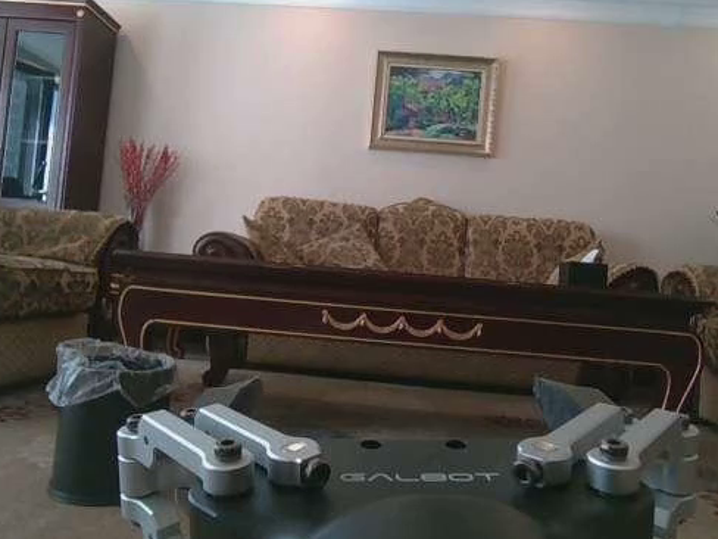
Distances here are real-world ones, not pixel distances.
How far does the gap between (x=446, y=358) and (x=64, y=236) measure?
5.639 ft

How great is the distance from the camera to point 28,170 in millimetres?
3632

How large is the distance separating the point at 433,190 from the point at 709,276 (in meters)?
1.775

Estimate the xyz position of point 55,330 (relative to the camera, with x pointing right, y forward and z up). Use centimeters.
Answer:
(-110.2, 211.0, -22.2)

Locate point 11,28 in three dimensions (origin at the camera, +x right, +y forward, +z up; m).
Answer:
(-2.153, 3.550, 1.493)

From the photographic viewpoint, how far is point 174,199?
12.713 ft

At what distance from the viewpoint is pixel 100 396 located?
1102mm

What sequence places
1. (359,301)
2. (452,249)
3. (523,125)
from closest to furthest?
1. (359,301)
2. (452,249)
3. (523,125)

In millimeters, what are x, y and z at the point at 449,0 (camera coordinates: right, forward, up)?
(604, 3759, 1786)

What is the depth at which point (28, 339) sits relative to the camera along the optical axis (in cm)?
196.3

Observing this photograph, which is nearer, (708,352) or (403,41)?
(708,352)

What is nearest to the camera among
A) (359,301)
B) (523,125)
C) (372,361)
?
(359,301)

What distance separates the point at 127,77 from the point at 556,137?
291.5 centimetres

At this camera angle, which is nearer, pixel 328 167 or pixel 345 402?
pixel 345 402

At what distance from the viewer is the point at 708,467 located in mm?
1713

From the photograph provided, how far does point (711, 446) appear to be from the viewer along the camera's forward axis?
6.465ft

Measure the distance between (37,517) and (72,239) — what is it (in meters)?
1.514

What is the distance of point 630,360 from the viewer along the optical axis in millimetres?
1588

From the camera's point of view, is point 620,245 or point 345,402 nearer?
point 345,402

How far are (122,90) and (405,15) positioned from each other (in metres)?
1.985

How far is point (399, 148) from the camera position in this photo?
3.760 m

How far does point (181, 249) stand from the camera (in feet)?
12.664

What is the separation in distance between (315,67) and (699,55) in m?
2.508
